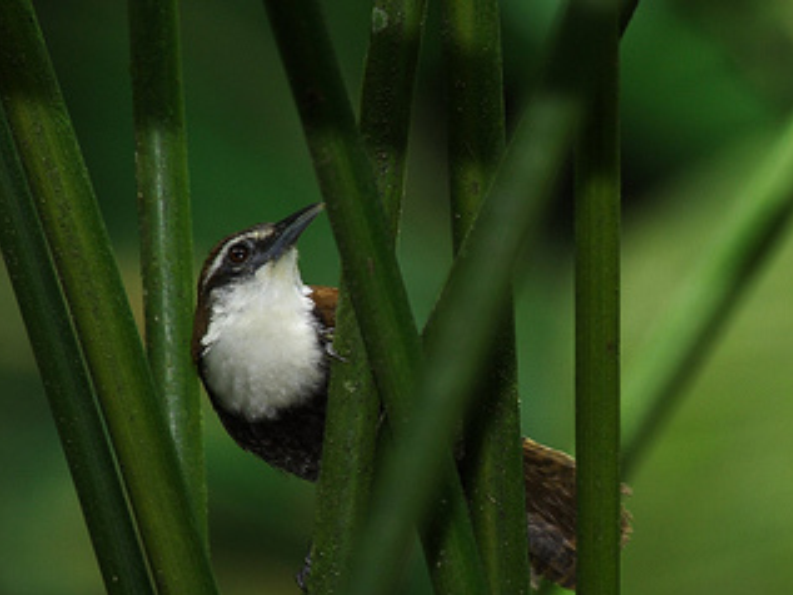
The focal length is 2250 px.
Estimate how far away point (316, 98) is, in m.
0.35
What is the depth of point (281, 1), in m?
0.34
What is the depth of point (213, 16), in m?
0.78
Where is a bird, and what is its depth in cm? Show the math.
Location: (293, 378)
Endpoints: (198, 288), (574, 553)
Size in the image = sqrt((574 - 198)^2 + (553 - 288)^2) = 460 px
Real size ≈ 12.5 cm
Distance = focal length * real size / size in the image = 2250 * 12.5 / 460 = 61.1 cm
